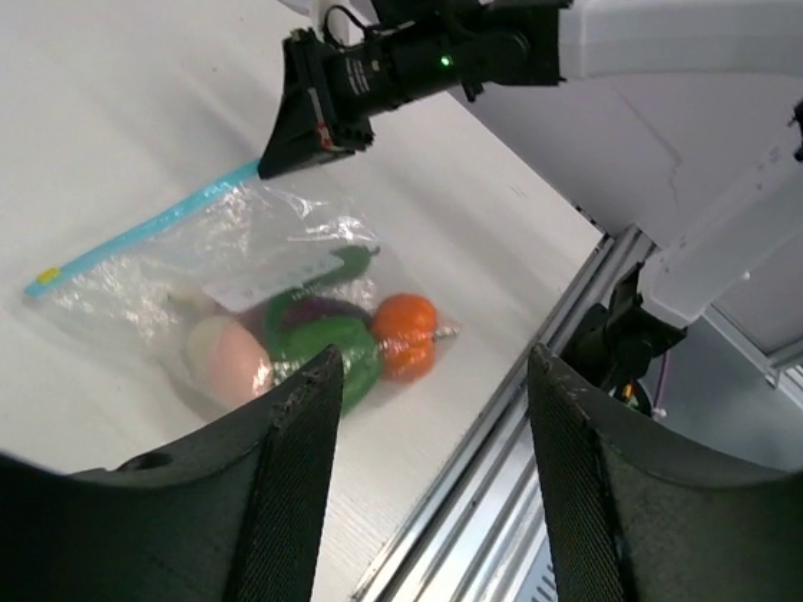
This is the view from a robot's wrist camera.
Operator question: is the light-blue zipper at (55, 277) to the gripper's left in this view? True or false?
true
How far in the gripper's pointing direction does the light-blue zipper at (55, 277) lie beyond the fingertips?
approx. 7.9 inches
